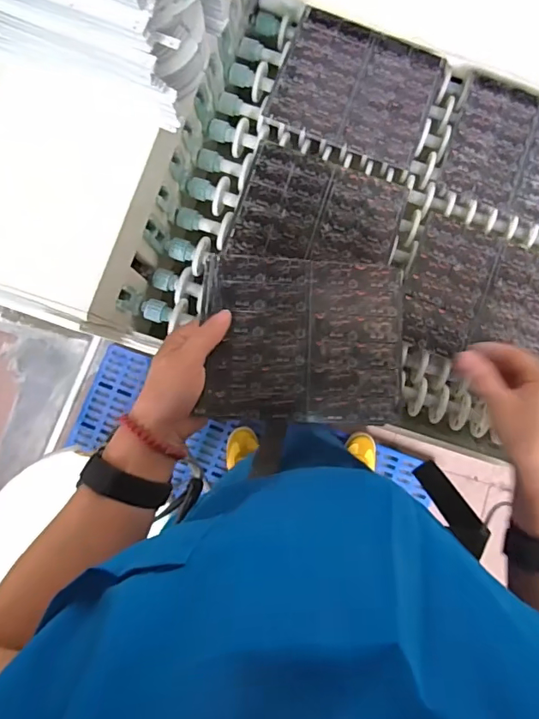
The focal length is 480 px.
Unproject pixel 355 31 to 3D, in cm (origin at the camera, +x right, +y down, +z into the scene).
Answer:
(9.5, -36.5, 51.1)

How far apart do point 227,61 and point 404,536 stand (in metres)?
0.508

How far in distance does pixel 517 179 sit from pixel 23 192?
48.6 centimetres

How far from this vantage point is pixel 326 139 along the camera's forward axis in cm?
50.8

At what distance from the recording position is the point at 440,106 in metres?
0.527

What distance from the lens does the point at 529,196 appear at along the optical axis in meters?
0.498

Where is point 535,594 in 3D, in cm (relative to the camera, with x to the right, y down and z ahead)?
(22.3, 19.5, 39.3)

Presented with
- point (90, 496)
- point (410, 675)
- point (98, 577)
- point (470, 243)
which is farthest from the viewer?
point (470, 243)

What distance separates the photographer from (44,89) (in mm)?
417

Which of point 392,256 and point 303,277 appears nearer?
point 303,277

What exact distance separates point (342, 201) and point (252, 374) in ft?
0.710

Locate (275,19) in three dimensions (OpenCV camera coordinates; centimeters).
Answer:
(0.7, -38.7, 53.2)

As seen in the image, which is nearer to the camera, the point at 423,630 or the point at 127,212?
the point at 423,630

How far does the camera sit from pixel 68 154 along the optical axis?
413 mm

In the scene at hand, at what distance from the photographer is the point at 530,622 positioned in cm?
23.9

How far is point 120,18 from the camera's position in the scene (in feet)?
0.928

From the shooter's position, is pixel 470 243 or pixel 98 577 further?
pixel 470 243

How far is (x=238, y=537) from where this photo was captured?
0.889ft

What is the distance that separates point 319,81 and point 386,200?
0.498ft

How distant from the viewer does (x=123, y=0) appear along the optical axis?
26.4 cm

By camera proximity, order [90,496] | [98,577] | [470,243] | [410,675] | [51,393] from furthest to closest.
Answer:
[51,393] → [470,243] → [90,496] → [98,577] → [410,675]

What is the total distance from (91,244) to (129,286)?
70 mm

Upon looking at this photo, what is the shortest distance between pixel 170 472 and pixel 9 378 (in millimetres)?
1353
